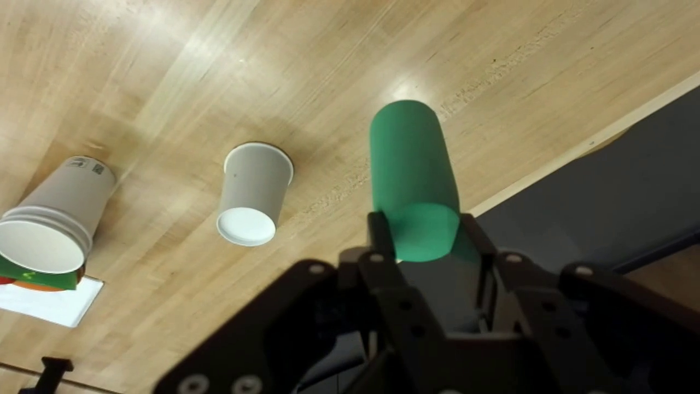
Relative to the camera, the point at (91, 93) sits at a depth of 40.1 cm.
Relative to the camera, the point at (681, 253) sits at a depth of 206.9 cm.
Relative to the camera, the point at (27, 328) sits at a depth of 71.4 cm.
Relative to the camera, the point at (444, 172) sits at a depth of 17.2 cm.
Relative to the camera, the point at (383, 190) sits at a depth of 17.0 cm.
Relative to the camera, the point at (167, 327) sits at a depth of 71.3 cm.
